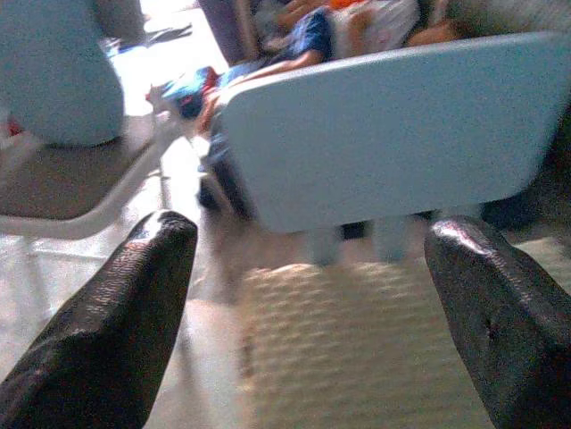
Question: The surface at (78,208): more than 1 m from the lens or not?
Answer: No.

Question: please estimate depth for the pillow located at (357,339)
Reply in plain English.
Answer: The distance between the lens and the pillow located at (357,339) is 37.8 cm.

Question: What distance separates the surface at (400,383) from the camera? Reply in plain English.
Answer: The camera is separated from the surface at (400,383) by 34.7 cm.

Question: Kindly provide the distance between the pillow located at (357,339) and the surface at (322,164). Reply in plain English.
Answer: Between the pillow located at (357,339) and the surface at (322,164), the distance is 18.8 cm.

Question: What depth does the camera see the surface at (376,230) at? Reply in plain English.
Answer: The range from the camera to the surface at (376,230) is 45.3 cm.

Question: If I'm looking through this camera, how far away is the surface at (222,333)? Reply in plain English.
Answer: The range from the camera to the surface at (222,333) is 83.4 cm.

